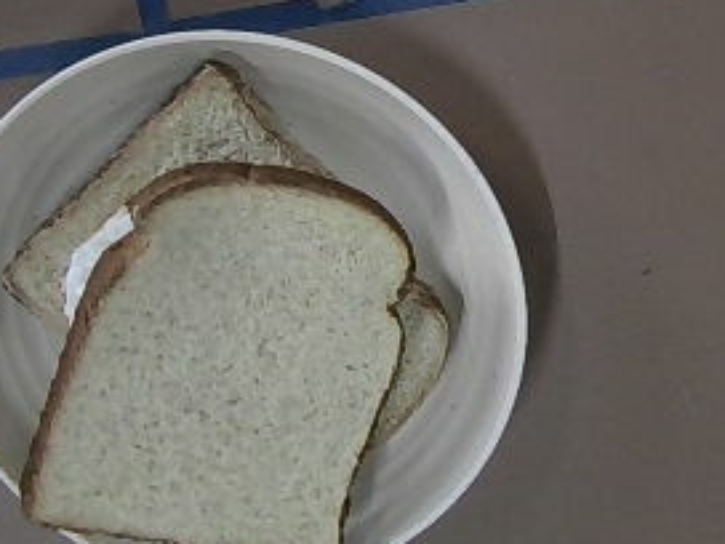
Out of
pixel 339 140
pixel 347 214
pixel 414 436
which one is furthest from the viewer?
pixel 414 436

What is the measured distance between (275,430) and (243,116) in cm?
10.5

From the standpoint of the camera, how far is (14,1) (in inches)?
16.62

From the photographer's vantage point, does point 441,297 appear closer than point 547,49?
No

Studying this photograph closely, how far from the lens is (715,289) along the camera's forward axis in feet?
1.41

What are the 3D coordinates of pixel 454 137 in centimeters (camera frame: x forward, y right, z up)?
(42.3, 3.1, 4.6)

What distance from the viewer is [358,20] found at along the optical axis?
1.353 feet

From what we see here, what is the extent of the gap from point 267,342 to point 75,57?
0.387 feet

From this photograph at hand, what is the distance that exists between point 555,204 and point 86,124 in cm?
16.1

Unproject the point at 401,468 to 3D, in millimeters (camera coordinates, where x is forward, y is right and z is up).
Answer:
(454, 14, -70)

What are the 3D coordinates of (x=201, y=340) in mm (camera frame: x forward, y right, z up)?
(405, -51, -21)

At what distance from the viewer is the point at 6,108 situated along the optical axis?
436mm

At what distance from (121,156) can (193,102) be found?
0.101ft

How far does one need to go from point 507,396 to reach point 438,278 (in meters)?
0.05

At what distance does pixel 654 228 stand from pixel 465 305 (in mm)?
71

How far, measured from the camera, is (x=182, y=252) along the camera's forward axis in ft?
1.29

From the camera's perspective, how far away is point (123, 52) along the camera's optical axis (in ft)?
1.30

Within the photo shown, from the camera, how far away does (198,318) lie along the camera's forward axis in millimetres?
402

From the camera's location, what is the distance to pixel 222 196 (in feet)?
1.27

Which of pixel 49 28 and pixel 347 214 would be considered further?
pixel 49 28

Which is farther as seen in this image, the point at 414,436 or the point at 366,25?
the point at 414,436

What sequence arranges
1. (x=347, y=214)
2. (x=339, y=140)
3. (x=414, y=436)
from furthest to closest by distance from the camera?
(x=414, y=436) > (x=339, y=140) > (x=347, y=214)

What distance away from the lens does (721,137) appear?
1.348 feet
